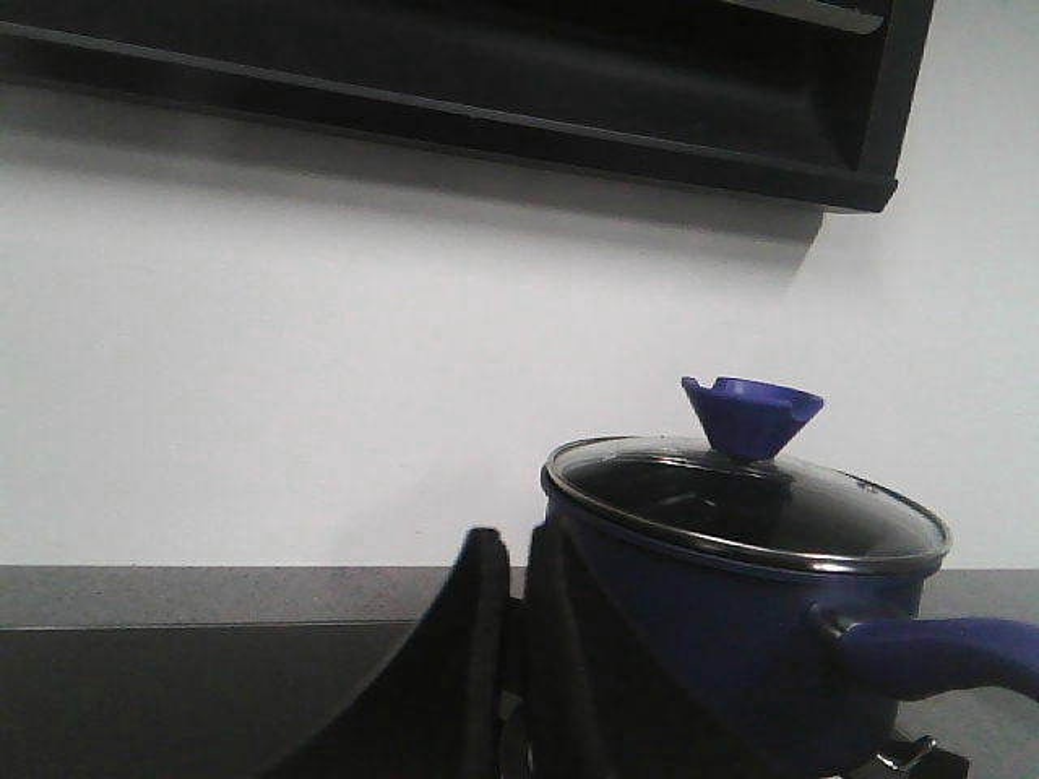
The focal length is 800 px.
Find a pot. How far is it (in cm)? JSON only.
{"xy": [767, 572], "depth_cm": 27.0}
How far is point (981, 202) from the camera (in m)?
0.69
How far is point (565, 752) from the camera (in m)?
0.07
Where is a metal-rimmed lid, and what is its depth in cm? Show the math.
Pixel: (784, 499)
Edges: (545, 466), (948, 544)
Apparent span = √((948 − 545)² + (544 − 466)²) = 410 px
True span ≈ 15.9 cm
Distance from the camera = focal length × true span ÷ apparent span = 800 × 15.9 ÷ 410 = 31.0 cm
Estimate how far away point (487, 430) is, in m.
0.60
